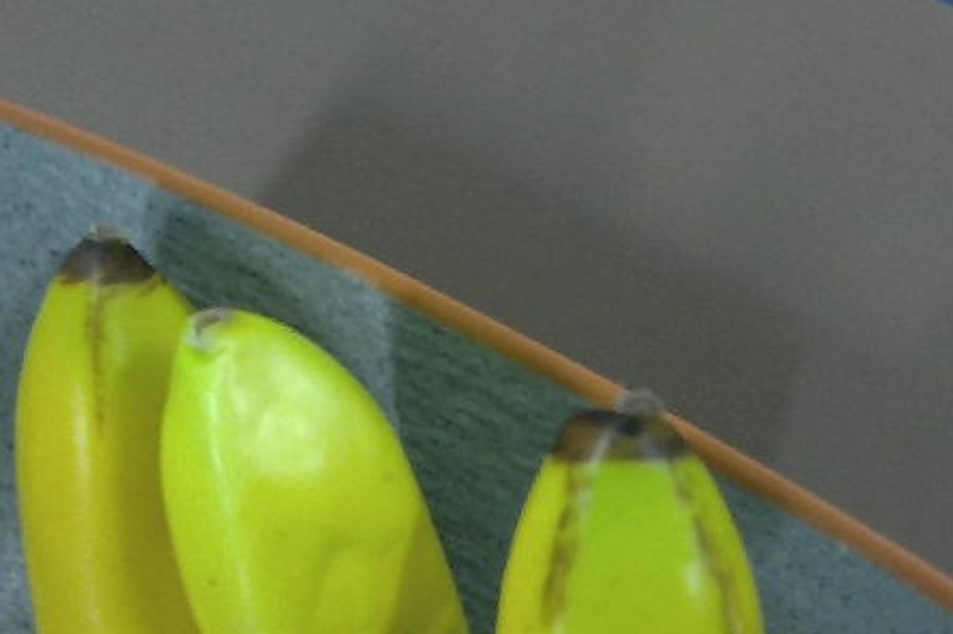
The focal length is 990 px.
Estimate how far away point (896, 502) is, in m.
0.219
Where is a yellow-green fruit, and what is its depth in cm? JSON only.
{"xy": [627, 607], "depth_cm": 11.9}
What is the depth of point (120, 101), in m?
0.230
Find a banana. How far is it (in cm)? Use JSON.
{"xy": [319, 585], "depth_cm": 12.5}
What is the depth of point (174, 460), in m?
0.128
